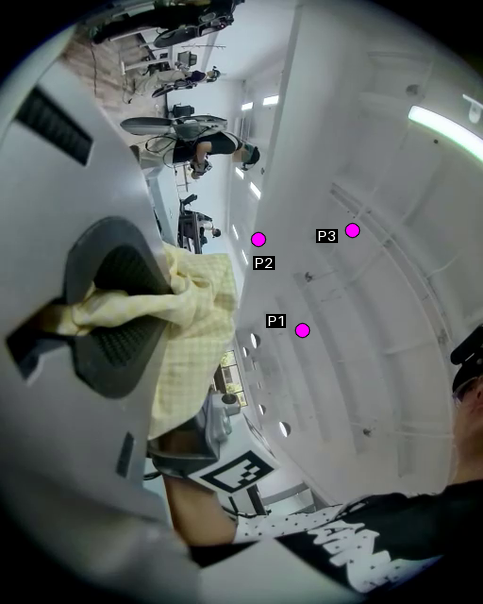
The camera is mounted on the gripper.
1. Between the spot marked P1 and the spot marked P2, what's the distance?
3.53 m
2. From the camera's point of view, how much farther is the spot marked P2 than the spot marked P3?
1.02 m
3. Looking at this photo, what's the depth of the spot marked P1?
4.89 m
